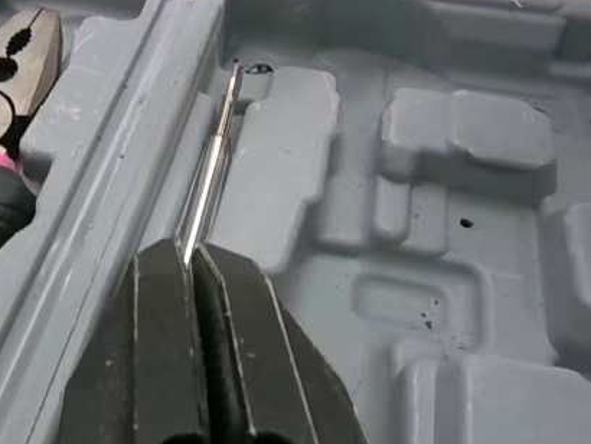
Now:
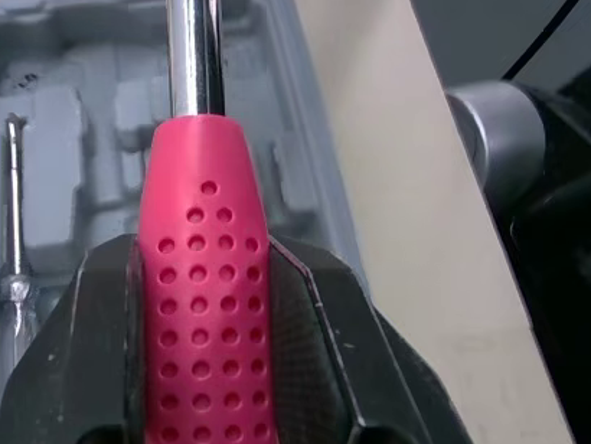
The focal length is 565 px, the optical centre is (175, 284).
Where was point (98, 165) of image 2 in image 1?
[336, 188]
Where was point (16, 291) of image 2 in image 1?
hidden
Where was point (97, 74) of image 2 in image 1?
[354, 84]
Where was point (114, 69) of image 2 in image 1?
[380, 87]
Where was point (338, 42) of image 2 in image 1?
out of view
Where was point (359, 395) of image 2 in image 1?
on the gripper
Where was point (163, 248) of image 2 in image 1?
moved
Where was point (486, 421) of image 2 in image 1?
out of view
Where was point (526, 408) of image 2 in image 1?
out of view
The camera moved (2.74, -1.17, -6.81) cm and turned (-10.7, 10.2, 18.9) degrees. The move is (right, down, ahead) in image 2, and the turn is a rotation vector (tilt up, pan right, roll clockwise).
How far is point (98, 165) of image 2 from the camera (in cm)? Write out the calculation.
Match in image 1: (336, 188)
Lens distortion: small
With the camera's turn undone = (336, 188) rotated by (10.7, -10.2, -18.9) degrees = (181, 48)
Parallax in y = 48 - 165 = -117 px
Pixels from centre = 48 - 284 = -236 px
Depth = (focal length × move down - pixels from centre × move ahead) / parallax = (565 × (-1.17) - (-236) × (-6.81)) / (-117) = (-661.05 - 1607.16) / (-117) = -2268.21 / (-117) = 19.4 cm
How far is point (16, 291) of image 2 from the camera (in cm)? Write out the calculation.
Match in image 1: hidden, so can't triangulate
Depth by eye ≈ 16.8 cm
